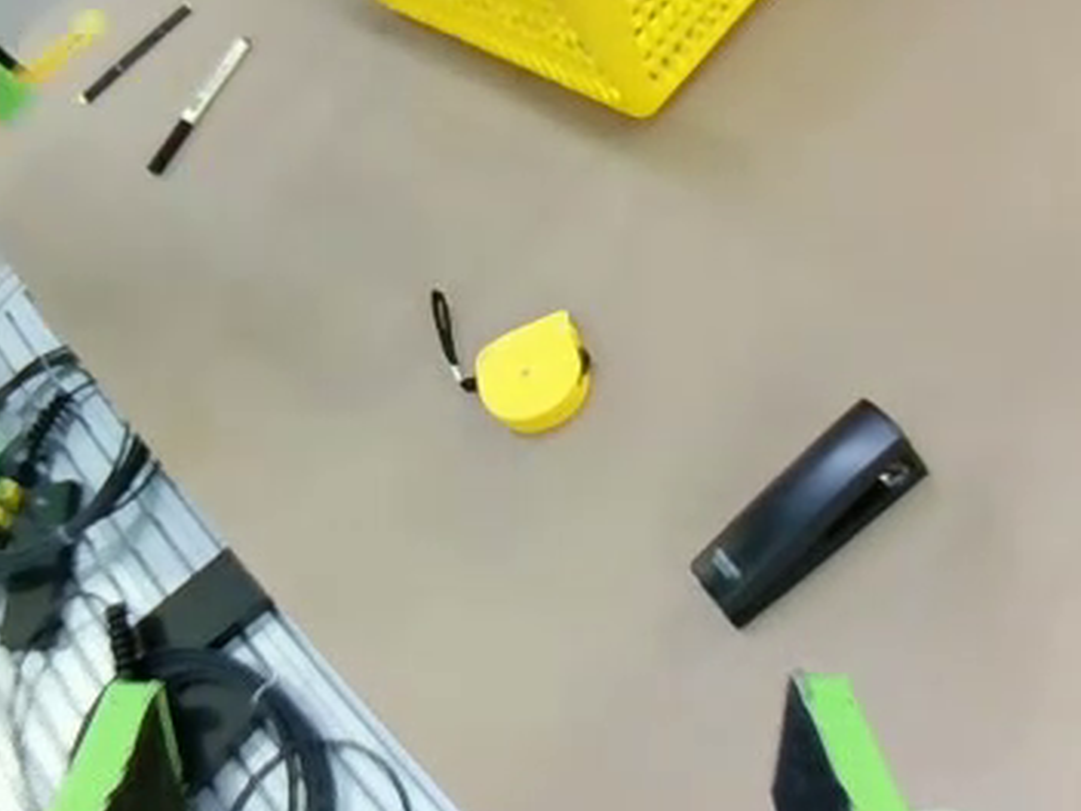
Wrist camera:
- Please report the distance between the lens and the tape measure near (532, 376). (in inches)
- Around 23.3 inches.
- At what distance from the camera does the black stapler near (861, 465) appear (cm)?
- The camera is 46.5 centimeters from the black stapler near (861, 465).
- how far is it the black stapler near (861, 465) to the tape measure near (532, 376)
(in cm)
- Somewhere around 19.1 centimeters.
